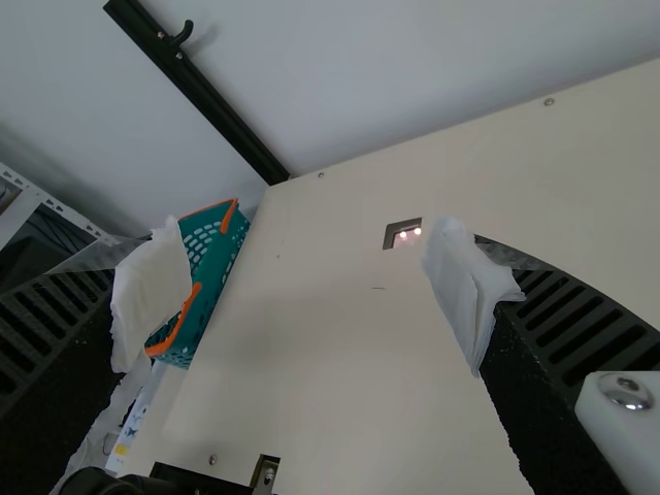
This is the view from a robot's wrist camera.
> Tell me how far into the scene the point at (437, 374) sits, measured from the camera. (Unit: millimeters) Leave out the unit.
470
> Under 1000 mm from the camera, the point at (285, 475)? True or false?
True
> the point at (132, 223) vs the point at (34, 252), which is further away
point at (132, 223)
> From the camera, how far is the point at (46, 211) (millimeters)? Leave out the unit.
1157
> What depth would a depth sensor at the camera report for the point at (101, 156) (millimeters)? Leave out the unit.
1111
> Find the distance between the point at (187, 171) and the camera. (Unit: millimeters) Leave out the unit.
1072
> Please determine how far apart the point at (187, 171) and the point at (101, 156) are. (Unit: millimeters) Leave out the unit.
262
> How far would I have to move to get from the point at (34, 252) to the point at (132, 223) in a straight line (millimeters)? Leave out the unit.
323
